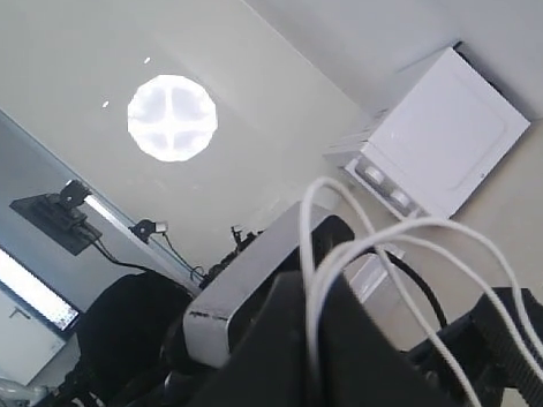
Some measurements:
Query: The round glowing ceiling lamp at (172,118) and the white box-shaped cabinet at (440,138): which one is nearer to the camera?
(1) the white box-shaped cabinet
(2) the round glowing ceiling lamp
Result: 1
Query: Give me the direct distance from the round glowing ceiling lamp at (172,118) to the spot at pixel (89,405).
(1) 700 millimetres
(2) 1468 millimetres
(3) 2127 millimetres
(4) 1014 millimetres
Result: 4
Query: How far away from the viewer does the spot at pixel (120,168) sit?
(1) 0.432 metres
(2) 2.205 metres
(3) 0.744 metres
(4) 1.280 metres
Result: 2
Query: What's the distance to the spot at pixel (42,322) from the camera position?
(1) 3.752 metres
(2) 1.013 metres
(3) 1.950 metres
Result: 1
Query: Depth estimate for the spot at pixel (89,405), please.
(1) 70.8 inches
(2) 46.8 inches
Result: 1
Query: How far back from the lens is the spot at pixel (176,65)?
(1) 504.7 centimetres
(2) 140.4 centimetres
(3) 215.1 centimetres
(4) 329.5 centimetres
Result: 3
